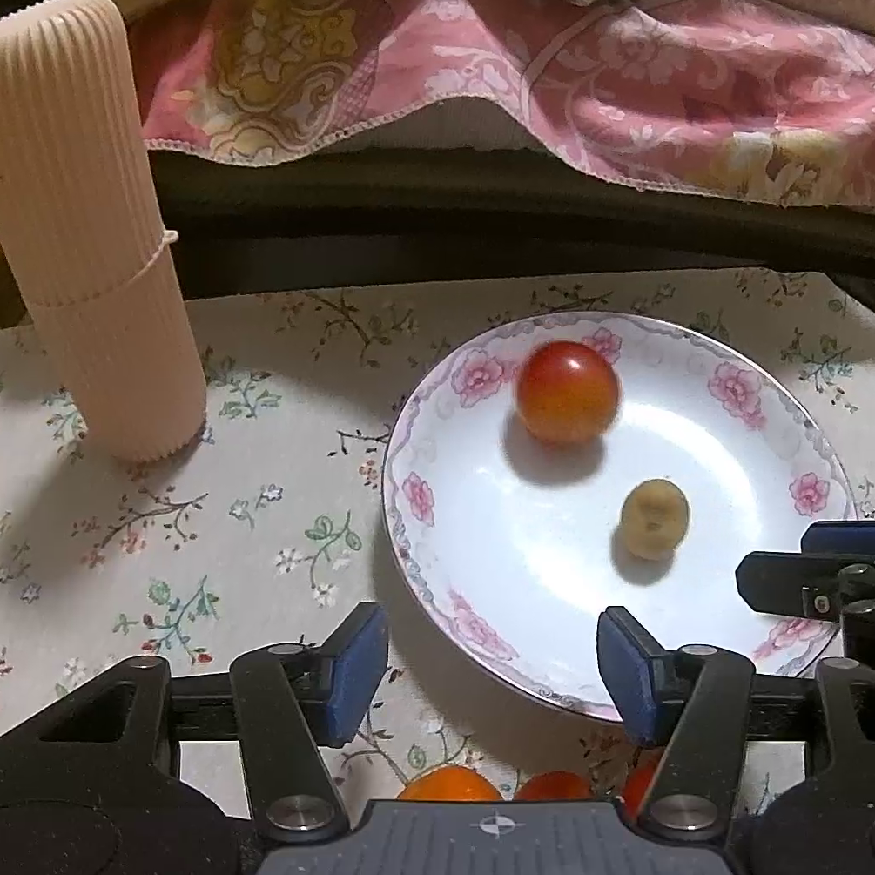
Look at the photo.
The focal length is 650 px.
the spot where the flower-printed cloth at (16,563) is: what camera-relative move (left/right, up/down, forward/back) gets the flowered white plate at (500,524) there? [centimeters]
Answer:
20.1 to the left; 1.8 down; 3.2 back
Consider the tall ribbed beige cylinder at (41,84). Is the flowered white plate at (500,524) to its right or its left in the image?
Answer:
right
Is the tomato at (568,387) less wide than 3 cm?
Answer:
No
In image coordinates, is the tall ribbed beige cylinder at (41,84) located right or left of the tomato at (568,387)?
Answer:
left
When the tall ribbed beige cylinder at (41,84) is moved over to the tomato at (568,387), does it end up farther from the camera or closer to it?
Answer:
farther
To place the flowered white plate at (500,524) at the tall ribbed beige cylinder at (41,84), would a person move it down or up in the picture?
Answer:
up
